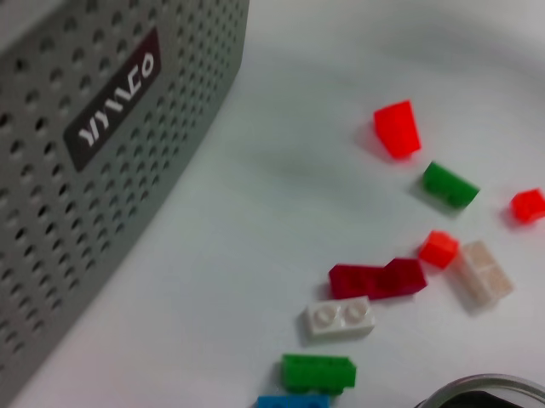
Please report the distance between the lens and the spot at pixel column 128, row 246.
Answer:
10.0 inches
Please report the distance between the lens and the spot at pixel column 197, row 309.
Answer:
10.1 inches
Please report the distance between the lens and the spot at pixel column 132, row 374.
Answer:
9.3 inches
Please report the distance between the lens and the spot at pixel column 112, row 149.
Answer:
7.8 inches
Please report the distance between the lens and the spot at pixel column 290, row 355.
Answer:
9.4 inches
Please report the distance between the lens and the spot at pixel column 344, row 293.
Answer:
10.2 inches
